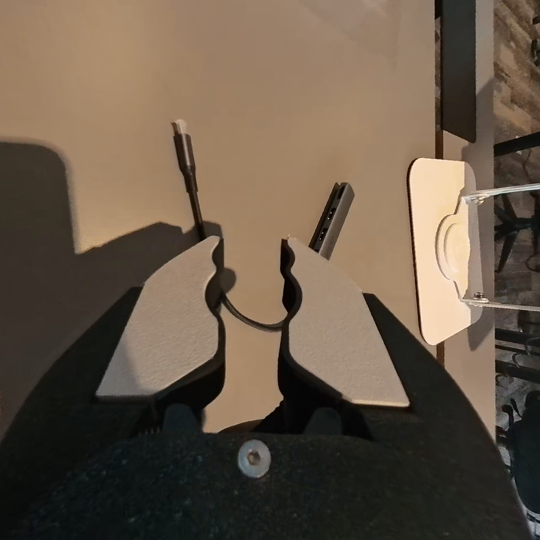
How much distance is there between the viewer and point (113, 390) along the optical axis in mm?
63

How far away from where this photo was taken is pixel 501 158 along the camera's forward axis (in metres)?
2.497

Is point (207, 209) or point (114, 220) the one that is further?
point (207, 209)

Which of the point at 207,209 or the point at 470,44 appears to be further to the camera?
the point at 470,44

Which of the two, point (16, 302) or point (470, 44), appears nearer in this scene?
point (16, 302)

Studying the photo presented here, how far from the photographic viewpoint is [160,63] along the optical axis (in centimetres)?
17.5

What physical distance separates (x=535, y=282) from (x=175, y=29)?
12.604 feet

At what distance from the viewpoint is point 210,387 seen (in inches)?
2.89

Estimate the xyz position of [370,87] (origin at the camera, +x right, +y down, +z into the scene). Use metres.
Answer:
(0.104, -0.190, 0.296)

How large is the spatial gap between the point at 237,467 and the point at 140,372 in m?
0.031

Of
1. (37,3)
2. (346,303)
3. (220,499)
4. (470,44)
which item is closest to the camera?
(220,499)

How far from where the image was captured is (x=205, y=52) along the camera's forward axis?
0.631 ft

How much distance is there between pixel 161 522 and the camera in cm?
4.3

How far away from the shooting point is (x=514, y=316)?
8.814 ft

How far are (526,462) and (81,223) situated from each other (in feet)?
7.487

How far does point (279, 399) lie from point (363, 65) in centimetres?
33.0

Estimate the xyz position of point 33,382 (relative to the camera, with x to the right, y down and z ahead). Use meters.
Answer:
(-0.125, 0.059, 0.145)

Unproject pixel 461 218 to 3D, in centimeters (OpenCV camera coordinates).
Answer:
(25.2, -6.9, 39.3)

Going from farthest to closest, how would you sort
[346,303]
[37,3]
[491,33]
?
1. [491,33]
2. [37,3]
3. [346,303]

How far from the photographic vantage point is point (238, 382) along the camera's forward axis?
216 mm

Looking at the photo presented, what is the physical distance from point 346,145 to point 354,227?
0.080 meters

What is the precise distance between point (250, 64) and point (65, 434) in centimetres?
25.0

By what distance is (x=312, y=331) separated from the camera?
0.082 metres
